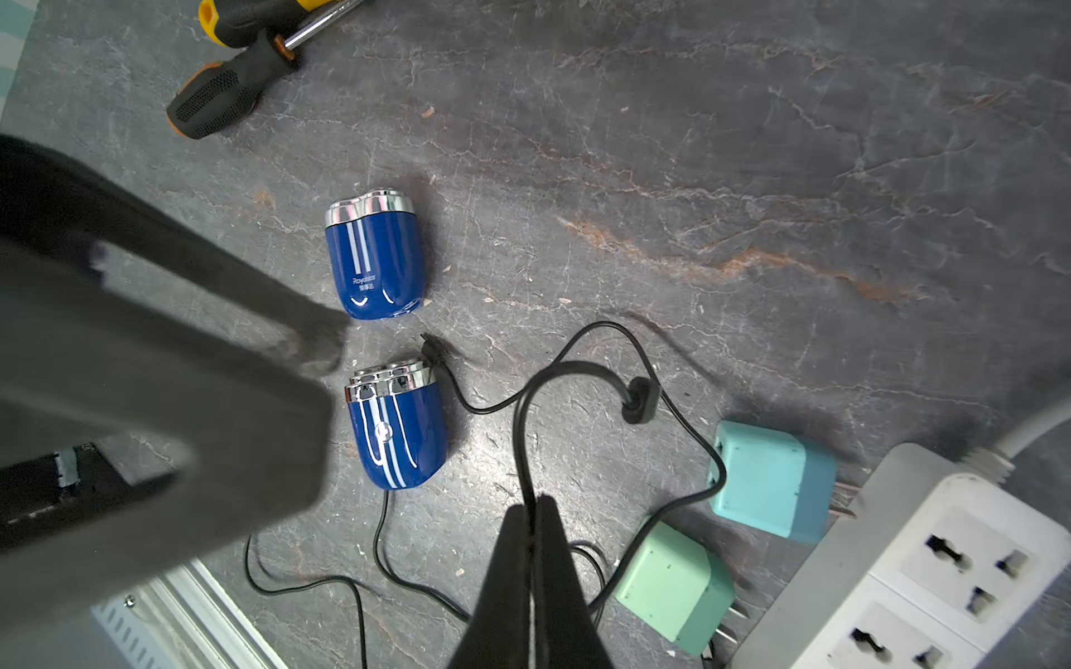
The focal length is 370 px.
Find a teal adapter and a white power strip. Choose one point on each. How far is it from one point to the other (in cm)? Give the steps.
Teal adapter: pixel (775, 495), depth ≈ 17.4 cm
White power strip: pixel (920, 579), depth ≈ 15.9 cm
Difference across the image ≈ 5.9 cm
Depth difference = 17.4 − 15.9 = 1.5 cm
Distance = √(difference across the image² + depth difference²) = √(5.9² + 1.5²) = 6.1 cm
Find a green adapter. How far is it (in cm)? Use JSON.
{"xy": [678, 588], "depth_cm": 18.6}
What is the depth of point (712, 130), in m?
0.20
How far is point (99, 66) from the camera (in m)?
0.32
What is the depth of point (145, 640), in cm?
32.1
